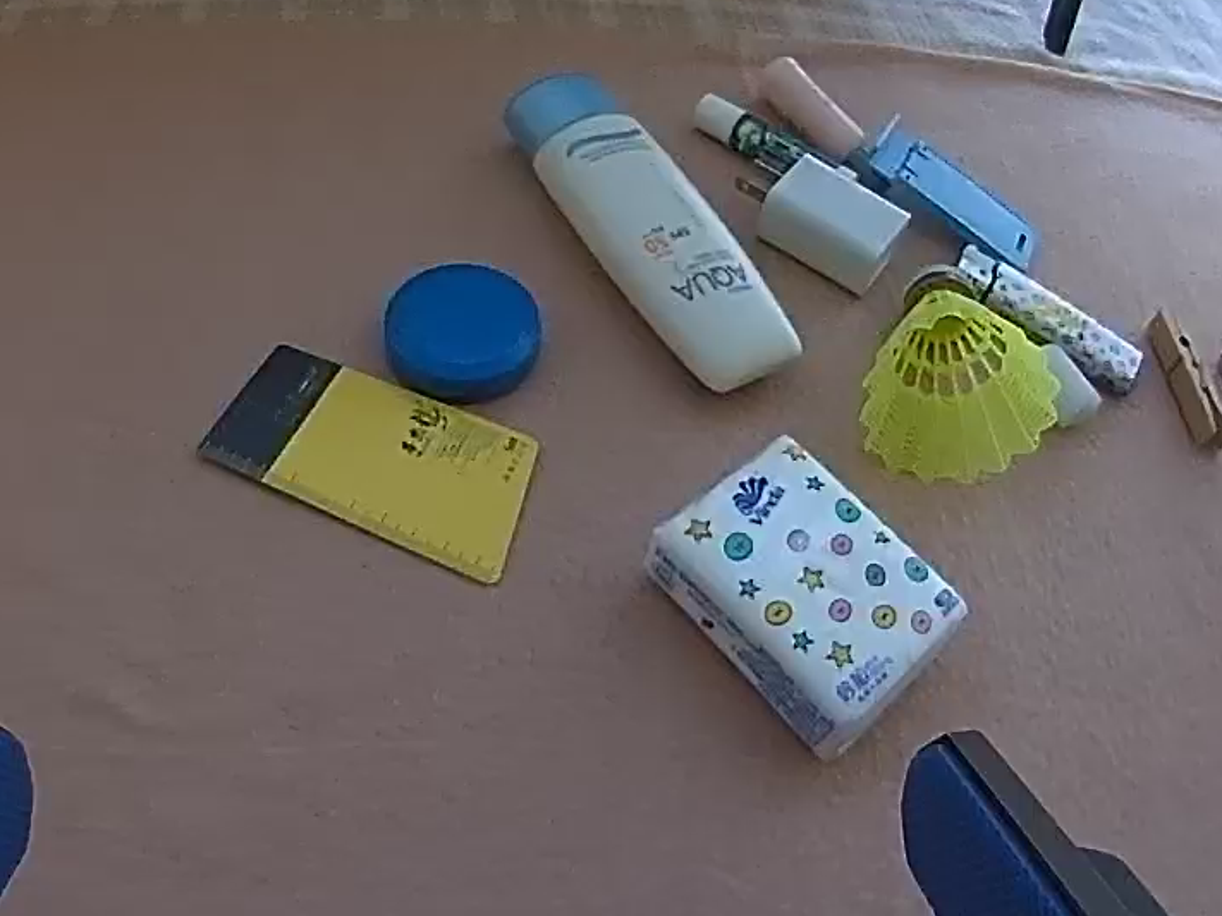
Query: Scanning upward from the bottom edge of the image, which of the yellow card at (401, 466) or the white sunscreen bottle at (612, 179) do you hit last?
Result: The white sunscreen bottle
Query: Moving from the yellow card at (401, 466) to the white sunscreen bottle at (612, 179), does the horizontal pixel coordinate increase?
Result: Yes
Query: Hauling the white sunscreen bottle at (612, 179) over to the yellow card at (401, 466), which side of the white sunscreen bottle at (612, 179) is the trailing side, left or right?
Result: Right
